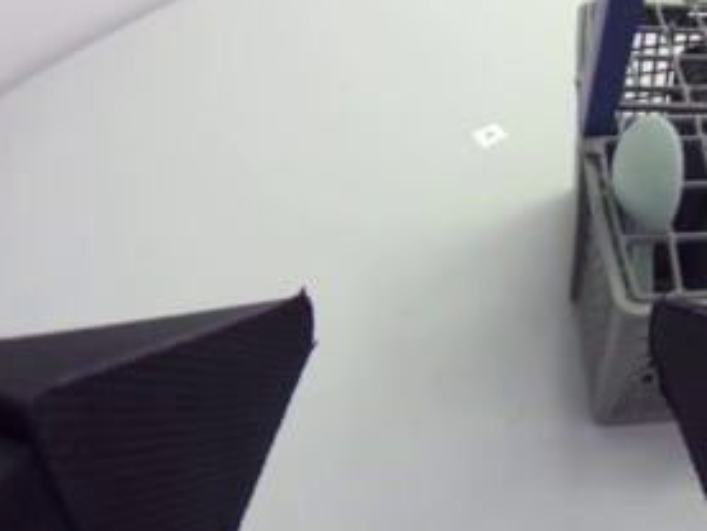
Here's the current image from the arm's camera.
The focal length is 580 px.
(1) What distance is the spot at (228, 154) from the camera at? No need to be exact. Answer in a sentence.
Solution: I'd estimate 39 cm.
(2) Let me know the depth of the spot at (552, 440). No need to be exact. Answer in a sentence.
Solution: I'd estimate 24 cm.
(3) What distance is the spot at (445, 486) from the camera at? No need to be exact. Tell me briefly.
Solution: About 24 cm from the camera.
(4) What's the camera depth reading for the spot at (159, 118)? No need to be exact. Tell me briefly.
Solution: About 44 cm from the camera.
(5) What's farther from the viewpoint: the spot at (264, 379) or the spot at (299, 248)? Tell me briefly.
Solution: Looks like the spot at (299, 248).
